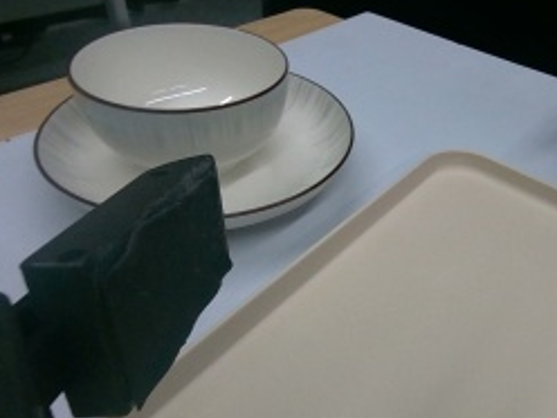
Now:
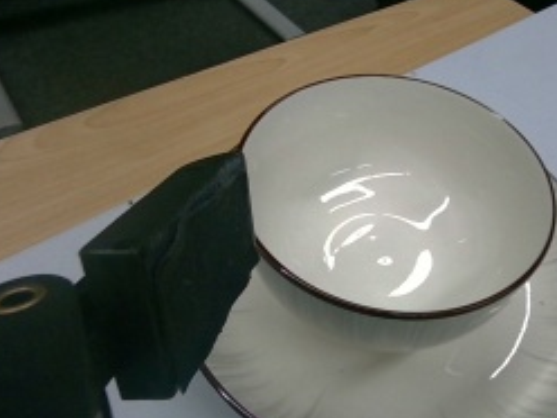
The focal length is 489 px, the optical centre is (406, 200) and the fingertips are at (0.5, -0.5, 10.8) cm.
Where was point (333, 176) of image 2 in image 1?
[152, 94]
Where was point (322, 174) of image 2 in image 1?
[144, 93]
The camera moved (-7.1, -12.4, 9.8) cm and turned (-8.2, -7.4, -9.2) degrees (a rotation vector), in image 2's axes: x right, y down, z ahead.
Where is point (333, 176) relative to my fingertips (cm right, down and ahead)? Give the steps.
Match in image 1: (152, 94)
Lens distortion: small
With the camera's turn undone = (152, 94) rotated by (8.2, 7.4, 9.2) degrees = (243, -9)
Shift in y = -9 − 176 = -185 px
Pixels from centre = -9 − 200 = -209 px
Depth = (focal length × move down − pixels from centre × move ahead) / shift = (489 × (-12.4) − (-209) × 9.8) / (-185) = (-6063.6 − (-2048.2)) / (-185) = -4015.4 / (-185) = 21.7 cm
Right of the camera = (x − centre x) × depth / focal length = (333 − 406) × 21.7 / 489 = -3.2 cm
Down from the camera = (y − centre y) × depth / focal length = (176 − 200) × 21.7 / 489 = -1.1 cm
Offset = (right, down, depth) − fingertips = (-3.2, -1.1, 21.7) − (0.5, -0.5, 10.8) = (-3.7, -0.6, 10.9) cm
If I closed now, would that point be between the fingertips? no
